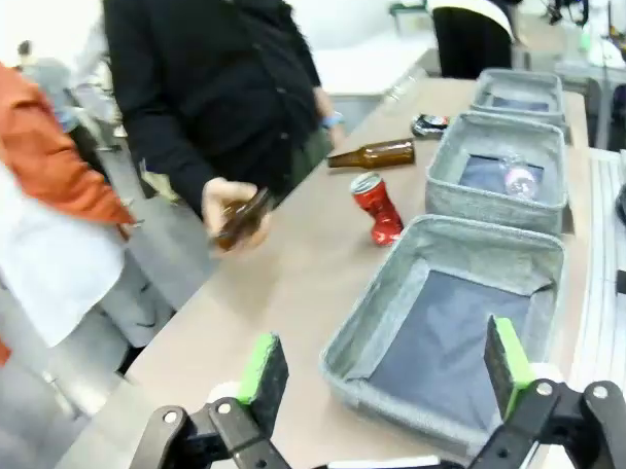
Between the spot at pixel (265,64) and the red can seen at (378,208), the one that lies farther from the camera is the spot at pixel (265,64).
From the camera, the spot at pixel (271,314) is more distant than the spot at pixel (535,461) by 0.272 m.
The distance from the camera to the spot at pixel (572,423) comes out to 0.071 m.
